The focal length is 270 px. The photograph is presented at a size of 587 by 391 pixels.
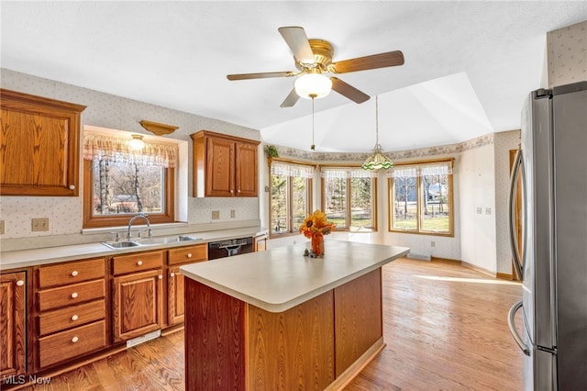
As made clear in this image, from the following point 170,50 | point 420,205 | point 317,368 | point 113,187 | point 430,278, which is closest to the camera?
point 317,368

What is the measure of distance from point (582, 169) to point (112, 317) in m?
3.21

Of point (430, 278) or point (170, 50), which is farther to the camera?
point (430, 278)

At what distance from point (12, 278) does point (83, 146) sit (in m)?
1.35

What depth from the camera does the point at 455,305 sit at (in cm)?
329

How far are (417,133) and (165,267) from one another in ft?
16.4

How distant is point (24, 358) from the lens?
6.27 ft

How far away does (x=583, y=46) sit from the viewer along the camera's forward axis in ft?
5.82

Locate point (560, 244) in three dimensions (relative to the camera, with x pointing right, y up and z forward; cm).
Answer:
(107, -20, 106)

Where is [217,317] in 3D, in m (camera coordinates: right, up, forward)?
(-0.43, -0.69, 1.51)

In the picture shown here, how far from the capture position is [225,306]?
1.47 m

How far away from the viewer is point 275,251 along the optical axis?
2.34 metres

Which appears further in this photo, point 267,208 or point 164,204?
point 267,208

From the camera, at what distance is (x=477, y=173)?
4746 millimetres

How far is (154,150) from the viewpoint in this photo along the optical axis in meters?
3.29

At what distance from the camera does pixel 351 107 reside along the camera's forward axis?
15.9ft

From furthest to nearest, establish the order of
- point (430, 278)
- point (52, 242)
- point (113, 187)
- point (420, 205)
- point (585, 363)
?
point (420, 205) > point (430, 278) > point (113, 187) > point (52, 242) > point (585, 363)

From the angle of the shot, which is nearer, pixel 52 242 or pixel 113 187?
pixel 52 242

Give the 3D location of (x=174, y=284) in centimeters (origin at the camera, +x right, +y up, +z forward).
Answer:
(-120, -90, 269)

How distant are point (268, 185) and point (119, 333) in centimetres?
306

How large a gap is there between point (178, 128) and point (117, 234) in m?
1.40

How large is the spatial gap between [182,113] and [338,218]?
13.5 feet

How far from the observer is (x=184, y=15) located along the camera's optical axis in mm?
1658
